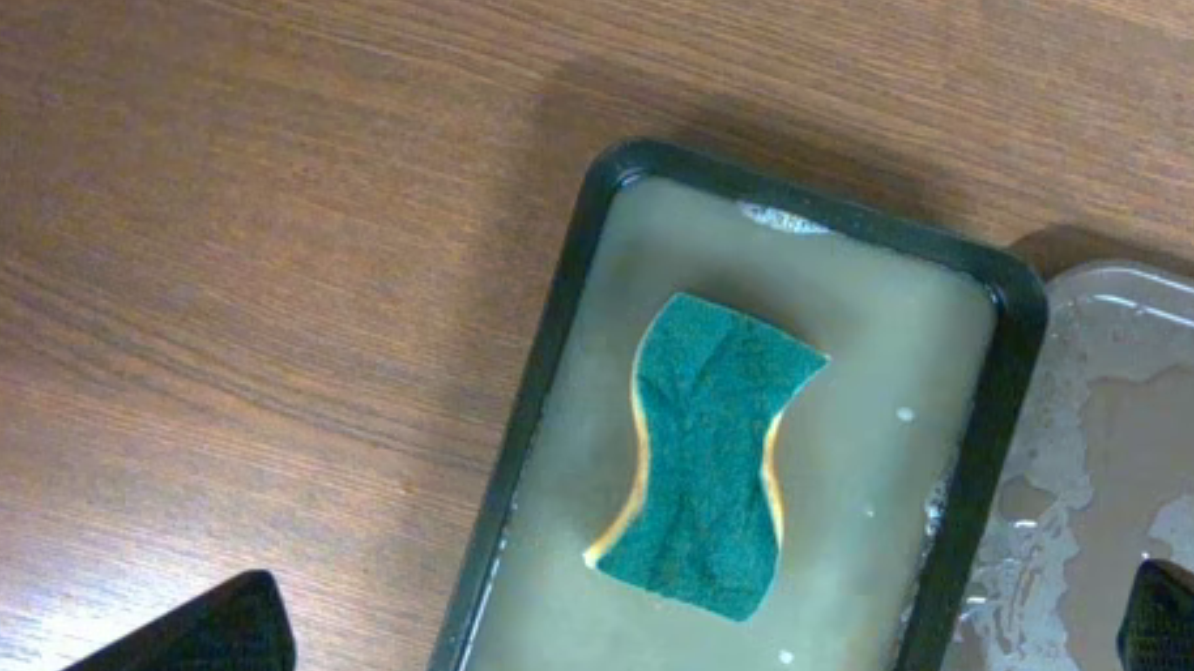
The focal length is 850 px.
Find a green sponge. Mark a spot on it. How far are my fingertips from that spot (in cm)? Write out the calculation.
Where the fingertips would meet: pixel (704, 614), depth ~ 9.5 cm
Green sponge: pixel (691, 544), depth ~ 32.8 cm
Ahead = object depth - fingertip depth = 32.8 - 9.5 = 23.3 cm
Right of the fingertips ~ -0.7 cm
Down from the fingertips ~ 5.5 cm
Straight-line distance = sqrt(ahead**2 + right**2 + down**2) = sqrt(23.3**2 + (-0.7)**2 + 5.5**2) = 24.0 cm
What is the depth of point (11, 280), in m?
0.357
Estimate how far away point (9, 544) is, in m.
0.351
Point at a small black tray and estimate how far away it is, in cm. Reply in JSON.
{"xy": [644, 157], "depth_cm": 35.8}
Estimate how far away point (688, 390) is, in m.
0.332
